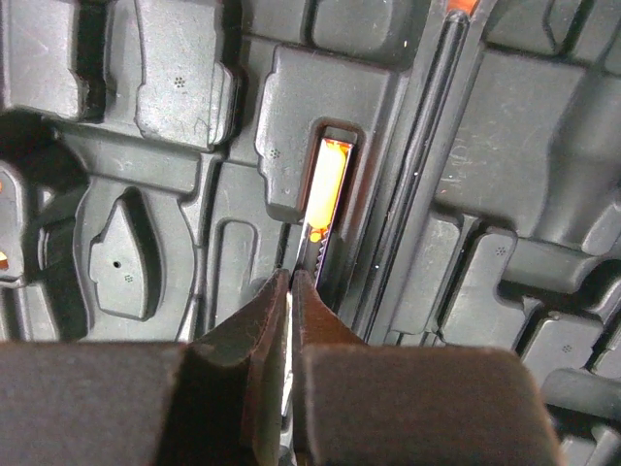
1. Given 30 centimeters, is the screwdriver seen at x=325, y=189 nearer the camera than that?
Yes
2. Could you estimate how far the point at x=581, y=22 is from the camera in centimetres?
12.2 centimeters
3. How far off is the point at x=544, y=95 from the black case seen at x=175, y=108 in centimetres?
12.3 centimeters
4. the black case seen at x=175, y=108 further than 6.4 centimeters from cam
Yes
5. is the point at x=428, y=46 behind the point at x=124, y=18 depth-wise
No
6. From this vantage point, how far off is the point at x=544, y=95 in centimetres?
12.5 centimeters
7. For this image, is the point at x=599, y=149 less than 9.4 centimeters away from the camera?
No
8. how far is the point at x=428, y=46 from the screwdriver seen at x=325, y=189 in real life
[centimetres]
5.3 centimeters
